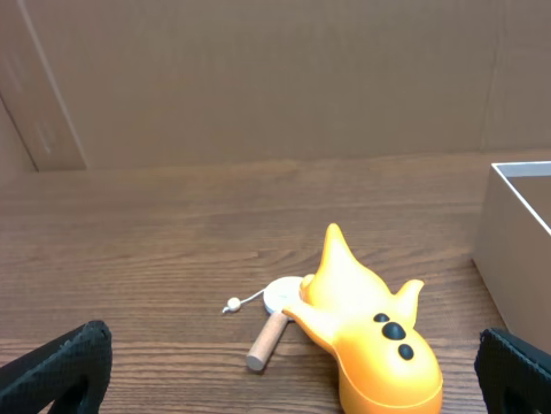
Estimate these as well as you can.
- What is the depth value of the surface at (326,205)? [cm]
- The camera is 48.3 cm from the surface at (326,205).
- How far away does the surface at (105,114) sit from the point where this was shot? [cm]
- Somewhere near 62.1 cm.
- farther from camera: the surface at (340,223) or the surface at (483,97)?
- The surface at (483,97) is more distant.
- Checking: how far is the surface at (261,73) from my camera right now? [cm]
- Approximately 55.7 cm.
